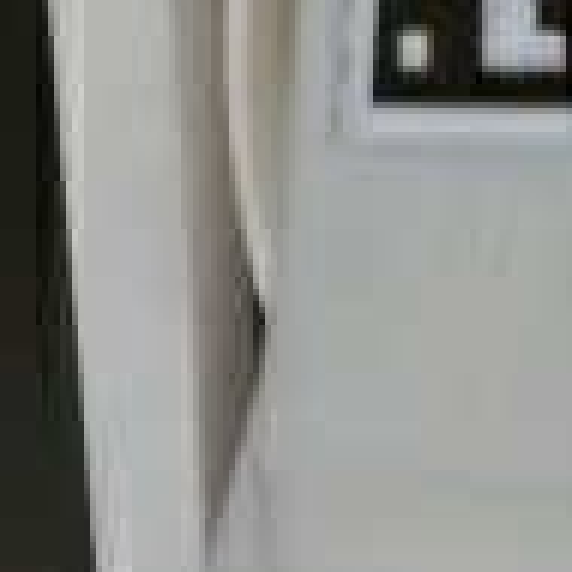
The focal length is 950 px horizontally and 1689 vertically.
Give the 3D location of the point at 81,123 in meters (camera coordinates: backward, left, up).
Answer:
(-0.159, 0.032, 0.015)

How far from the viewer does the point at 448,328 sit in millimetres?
75

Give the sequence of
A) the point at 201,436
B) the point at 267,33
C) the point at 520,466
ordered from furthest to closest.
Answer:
1. the point at 201,436
2. the point at 267,33
3. the point at 520,466

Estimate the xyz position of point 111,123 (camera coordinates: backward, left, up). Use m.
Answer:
(-0.158, 0.028, 0.015)

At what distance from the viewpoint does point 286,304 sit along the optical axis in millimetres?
78

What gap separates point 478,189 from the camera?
0.259ft

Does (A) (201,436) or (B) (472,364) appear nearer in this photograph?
(B) (472,364)

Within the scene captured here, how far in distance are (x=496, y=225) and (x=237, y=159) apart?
3.05 inches

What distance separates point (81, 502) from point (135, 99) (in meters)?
0.077

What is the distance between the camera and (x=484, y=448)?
7.1 centimetres

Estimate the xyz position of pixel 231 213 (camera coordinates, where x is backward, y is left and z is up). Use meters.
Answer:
(-0.179, 0.010, 0.008)

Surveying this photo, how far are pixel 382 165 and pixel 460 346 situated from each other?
12 millimetres

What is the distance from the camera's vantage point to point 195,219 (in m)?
0.163

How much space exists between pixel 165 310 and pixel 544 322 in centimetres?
9.8

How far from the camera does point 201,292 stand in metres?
0.167

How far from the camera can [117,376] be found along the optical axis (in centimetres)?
16.9

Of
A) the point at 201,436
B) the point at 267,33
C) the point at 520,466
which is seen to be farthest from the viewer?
the point at 201,436

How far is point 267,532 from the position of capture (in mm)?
76

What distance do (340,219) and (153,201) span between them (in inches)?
3.28

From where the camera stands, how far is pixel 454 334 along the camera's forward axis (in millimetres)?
75

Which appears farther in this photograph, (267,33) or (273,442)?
(267,33)

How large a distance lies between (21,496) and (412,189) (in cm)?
15.9
